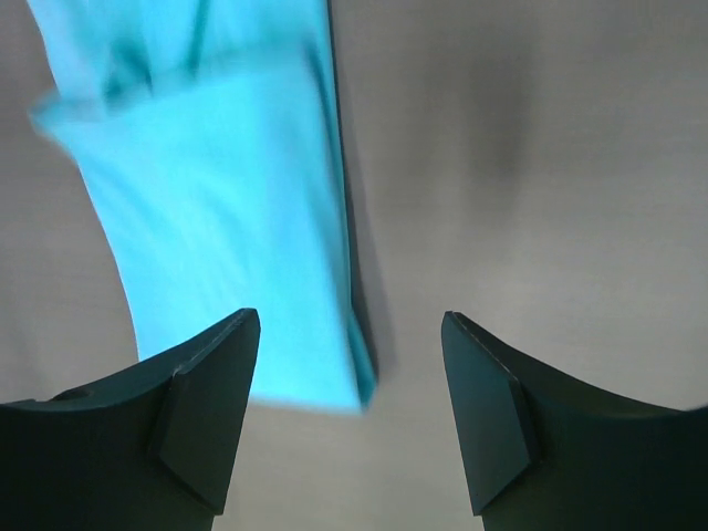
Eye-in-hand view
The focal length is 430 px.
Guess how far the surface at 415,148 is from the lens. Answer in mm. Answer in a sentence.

Measured from the camera, the surface at 415,148 is 211 millimeters away.

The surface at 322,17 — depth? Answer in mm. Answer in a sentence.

The picture puts the surface at 322,17 at a depth of 200 millimeters.

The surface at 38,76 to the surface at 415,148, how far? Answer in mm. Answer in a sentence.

A string stretched from the surface at 38,76 to the surface at 415,148 would measure 274 millimeters.

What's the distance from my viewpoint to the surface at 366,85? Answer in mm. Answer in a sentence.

The surface at 366,85 is at a depth of 209 millimeters.

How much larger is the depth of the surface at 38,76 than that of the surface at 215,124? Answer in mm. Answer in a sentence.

The surface at 38,76 is farther from the camera than the surface at 215,124 by 58 millimeters.

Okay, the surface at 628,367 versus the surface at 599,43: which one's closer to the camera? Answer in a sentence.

Checking the surface at 628,367 against the surface at 599,43, the one with less depth is the surface at 599,43.

